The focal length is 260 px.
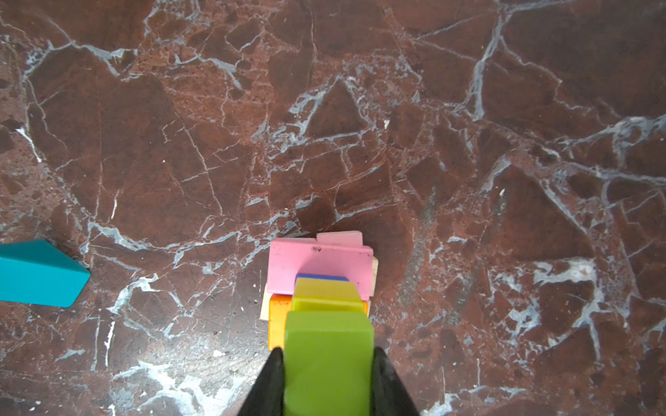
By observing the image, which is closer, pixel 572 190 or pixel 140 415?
pixel 140 415

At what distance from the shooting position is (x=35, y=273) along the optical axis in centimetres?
16.1

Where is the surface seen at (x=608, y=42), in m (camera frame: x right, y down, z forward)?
(0.214, -0.120, 0.209)

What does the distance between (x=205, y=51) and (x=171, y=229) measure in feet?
0.41

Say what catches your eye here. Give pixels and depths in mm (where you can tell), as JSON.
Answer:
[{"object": "teal wedge block", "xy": [25, 272], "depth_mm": 158}, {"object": "yellow cube", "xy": [326, 294]}, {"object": "orange block", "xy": [277, 321]}, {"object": "lime cube", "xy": [328, 368], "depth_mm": 83}]

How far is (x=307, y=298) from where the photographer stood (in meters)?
0.10

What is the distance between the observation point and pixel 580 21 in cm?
20.8

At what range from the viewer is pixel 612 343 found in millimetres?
211

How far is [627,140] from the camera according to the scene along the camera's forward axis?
0.21 m

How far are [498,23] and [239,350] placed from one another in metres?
0.30

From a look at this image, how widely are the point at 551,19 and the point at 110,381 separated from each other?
0.42m

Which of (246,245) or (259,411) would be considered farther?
(246,245)

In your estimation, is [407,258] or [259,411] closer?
[259,411]

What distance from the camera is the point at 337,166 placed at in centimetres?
19.4

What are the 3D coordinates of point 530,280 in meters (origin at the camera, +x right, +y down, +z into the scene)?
(0.155, 0.053, 0.206)

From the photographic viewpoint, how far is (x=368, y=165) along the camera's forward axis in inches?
7.72

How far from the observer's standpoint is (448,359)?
201mm

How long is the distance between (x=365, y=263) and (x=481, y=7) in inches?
8.03
